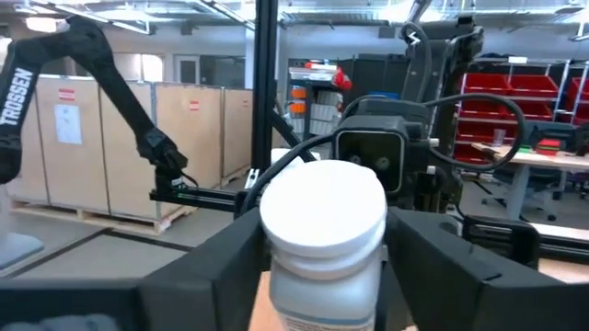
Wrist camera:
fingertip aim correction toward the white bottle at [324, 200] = 2 mm left, then 14 mm up
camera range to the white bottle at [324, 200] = 92 mm
